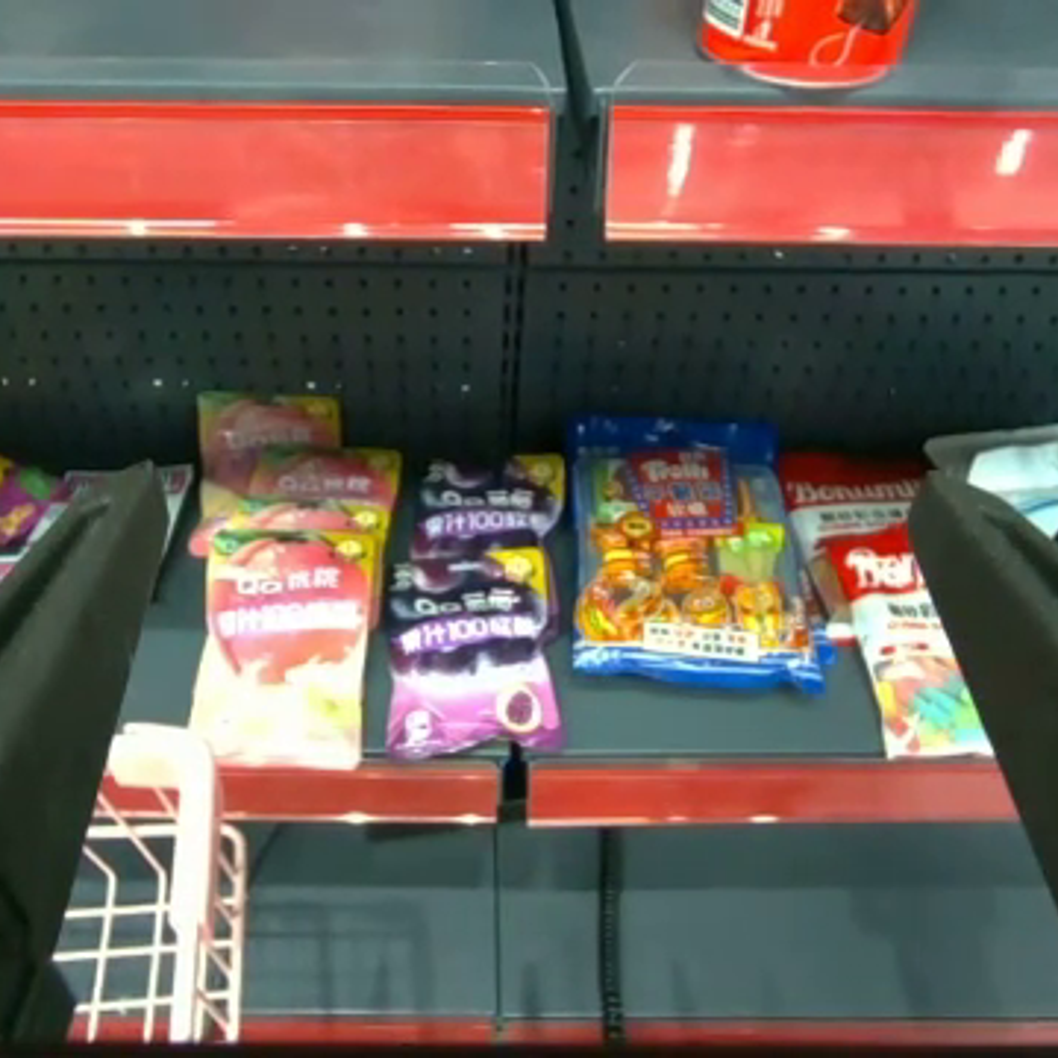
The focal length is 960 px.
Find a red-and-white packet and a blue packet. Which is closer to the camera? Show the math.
Red-and-white packet: pixel (847, 495), depth ≈ 73.0 cm
Blue packet: pixel (692, 606), depth ≈ 63.7 cm
Depths: 63.7 < 73.0
Closer to the camera: blue packet
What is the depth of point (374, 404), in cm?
74.4
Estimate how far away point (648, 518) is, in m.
0.683
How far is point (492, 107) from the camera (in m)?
0.287
